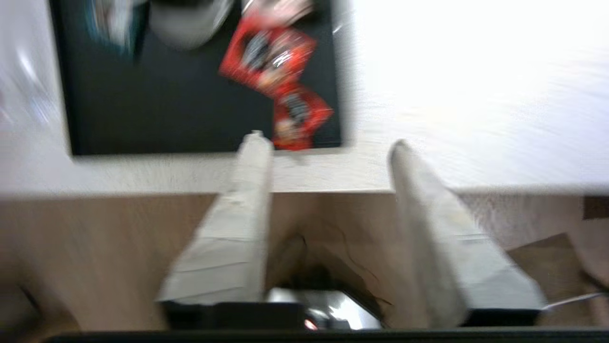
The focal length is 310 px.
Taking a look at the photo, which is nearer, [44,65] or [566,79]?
[566,79]

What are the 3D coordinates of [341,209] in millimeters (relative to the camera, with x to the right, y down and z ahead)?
(136, 139, 1141)

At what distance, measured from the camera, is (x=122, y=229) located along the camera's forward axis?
1357 millimetres

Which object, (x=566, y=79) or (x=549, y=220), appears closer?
(x=566, y=79)

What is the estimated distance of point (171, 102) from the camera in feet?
1.234

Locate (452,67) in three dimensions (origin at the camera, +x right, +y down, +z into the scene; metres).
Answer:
(0.147, -0.105, 0.305)

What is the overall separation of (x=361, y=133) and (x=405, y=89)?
0.205 ft

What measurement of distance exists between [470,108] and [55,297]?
2005 millimetres

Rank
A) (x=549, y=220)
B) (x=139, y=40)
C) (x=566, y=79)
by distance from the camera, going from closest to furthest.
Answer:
(x=566, y=79) < (x=139, y=40) < (x=549, y=220)

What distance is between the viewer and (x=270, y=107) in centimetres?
34.8

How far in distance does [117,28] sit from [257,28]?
18.7cm

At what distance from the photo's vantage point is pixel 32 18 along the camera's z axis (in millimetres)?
410

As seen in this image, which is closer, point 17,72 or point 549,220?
point 17,72

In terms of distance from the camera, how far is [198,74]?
36.4 cm

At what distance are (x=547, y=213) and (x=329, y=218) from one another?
73.4 cm

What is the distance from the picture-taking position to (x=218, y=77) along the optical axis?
0.359 metres

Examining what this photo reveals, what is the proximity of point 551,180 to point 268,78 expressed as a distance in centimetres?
30.6

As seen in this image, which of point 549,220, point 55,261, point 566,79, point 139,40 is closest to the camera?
point 566,79

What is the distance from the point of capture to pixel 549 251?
1019mm

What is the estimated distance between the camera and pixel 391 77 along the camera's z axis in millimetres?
318

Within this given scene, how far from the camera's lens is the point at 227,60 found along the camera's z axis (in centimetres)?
32.7

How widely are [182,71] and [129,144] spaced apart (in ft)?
0.393

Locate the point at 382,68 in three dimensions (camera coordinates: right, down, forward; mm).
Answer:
(81, -108, 319)
